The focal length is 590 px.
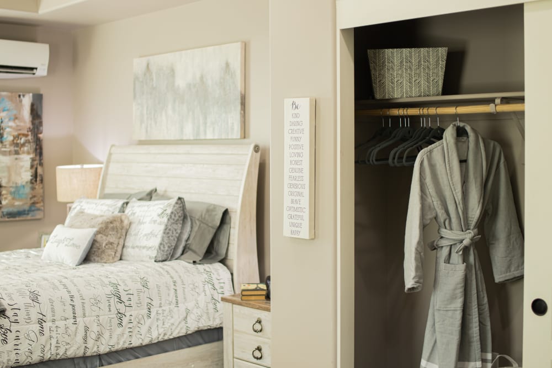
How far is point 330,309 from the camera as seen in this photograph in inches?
92.4

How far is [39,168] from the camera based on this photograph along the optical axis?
532 centimetres

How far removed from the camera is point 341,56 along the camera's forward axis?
7.57 ft

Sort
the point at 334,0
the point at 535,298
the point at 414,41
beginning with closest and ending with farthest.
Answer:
the point at 535,298, the point at 334,0, the point at 414,41

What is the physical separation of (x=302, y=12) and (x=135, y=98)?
2606 mm

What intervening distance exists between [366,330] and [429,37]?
1487 millimetres

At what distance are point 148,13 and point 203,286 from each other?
229cm

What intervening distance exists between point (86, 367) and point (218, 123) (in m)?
1.80

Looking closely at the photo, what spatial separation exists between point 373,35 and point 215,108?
146cm

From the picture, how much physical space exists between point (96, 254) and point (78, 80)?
2353 mm

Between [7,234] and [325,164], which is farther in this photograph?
[7,234]

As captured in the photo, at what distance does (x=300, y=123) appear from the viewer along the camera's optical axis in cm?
238

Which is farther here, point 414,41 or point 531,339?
point 414,41

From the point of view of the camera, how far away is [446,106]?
2656mm

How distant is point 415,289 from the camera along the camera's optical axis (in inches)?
94.7

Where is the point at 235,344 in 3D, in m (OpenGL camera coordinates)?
(-0.22, -0.88, -3.27)

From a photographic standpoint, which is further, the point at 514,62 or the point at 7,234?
the point at 7,234

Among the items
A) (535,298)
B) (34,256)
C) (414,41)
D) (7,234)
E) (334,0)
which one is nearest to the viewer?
(535,298)

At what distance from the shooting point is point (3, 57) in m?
4.87

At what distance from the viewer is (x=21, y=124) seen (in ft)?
17.1

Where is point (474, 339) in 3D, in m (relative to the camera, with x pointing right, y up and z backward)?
(0.80, -0.62, -2.39)

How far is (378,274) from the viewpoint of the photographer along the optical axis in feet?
10.1

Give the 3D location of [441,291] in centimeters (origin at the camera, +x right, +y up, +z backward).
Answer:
(66, -43, -238)
